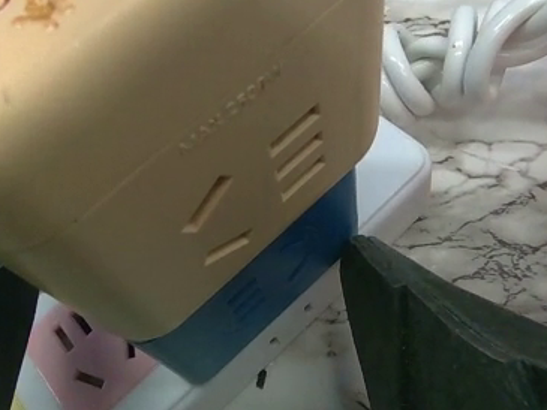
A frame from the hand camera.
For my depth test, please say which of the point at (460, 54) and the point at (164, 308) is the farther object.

the point at (460, 54)

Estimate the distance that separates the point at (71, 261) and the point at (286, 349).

~119 millimetres

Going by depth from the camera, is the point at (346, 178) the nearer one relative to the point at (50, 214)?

no

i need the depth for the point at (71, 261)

~67 millimetres

